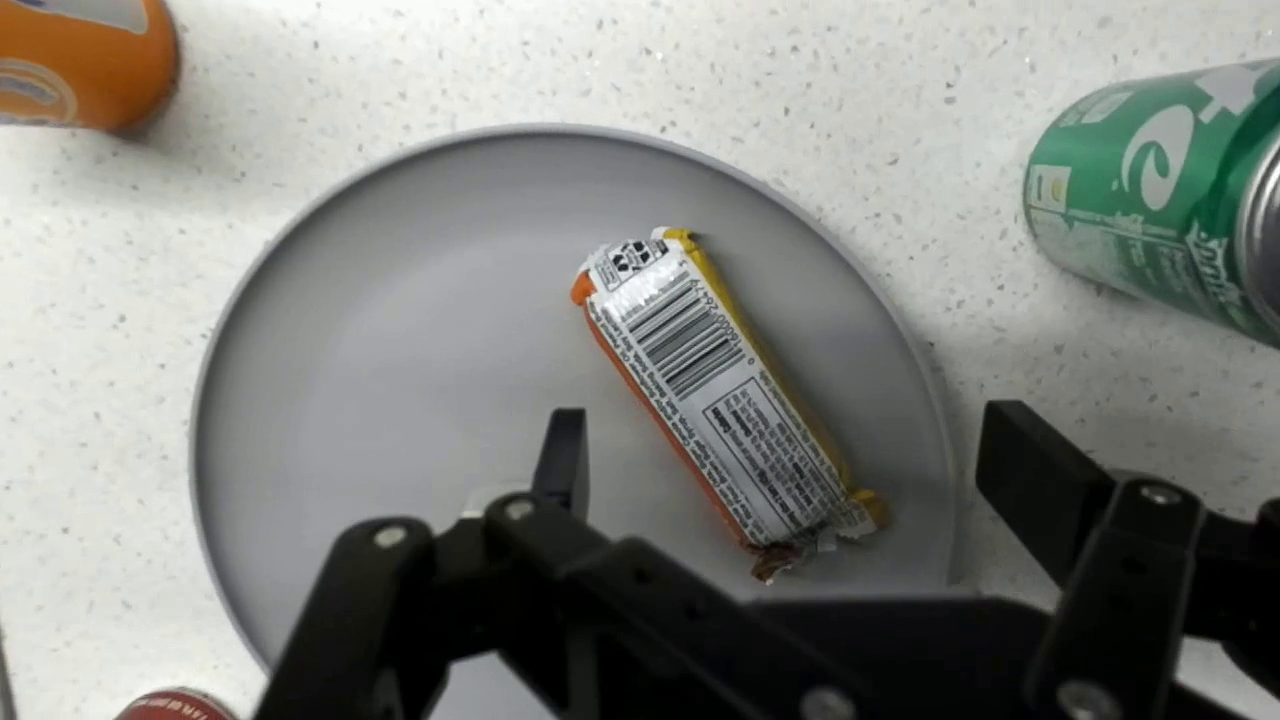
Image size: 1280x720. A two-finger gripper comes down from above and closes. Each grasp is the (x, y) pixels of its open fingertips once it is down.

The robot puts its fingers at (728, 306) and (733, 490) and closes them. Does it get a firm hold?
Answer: No

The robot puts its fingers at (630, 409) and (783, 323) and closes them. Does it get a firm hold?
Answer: Yes

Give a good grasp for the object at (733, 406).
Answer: [[650, 448], [817, 353]]

